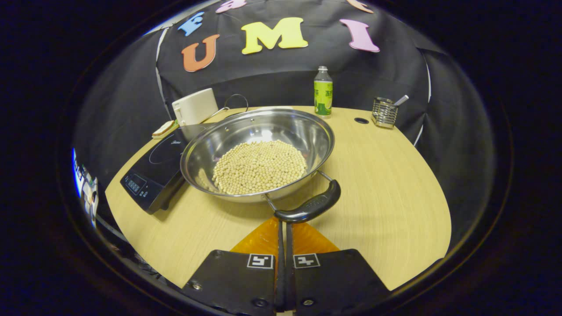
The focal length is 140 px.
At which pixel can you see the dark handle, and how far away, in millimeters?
(309, 206), 126 millimeters

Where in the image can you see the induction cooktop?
[153,169]

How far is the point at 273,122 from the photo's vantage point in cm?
32.9

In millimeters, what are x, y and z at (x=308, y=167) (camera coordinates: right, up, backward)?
(46, -13, -244)

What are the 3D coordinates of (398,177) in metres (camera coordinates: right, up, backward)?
(0.234, -0.037, -0.210)

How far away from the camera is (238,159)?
0.28 metres

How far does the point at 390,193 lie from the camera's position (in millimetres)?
186

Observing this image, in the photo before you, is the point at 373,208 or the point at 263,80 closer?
the point at 373,208

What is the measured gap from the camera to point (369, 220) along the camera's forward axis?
159 mm

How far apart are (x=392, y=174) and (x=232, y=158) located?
341 millimetres

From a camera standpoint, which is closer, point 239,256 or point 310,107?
point 239,256

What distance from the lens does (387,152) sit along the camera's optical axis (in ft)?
0.91

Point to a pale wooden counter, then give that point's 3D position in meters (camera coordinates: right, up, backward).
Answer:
(386,175), at (0.206, -0.032, -0.221)

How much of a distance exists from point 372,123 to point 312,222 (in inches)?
18.12

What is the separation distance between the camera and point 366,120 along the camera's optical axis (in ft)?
1.44

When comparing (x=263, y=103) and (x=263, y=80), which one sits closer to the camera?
(x=263, y=80)

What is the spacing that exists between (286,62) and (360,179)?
0.71 meters

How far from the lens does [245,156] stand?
29.1cm

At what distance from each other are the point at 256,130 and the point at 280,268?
12.78 inches

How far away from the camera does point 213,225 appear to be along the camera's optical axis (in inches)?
6.95
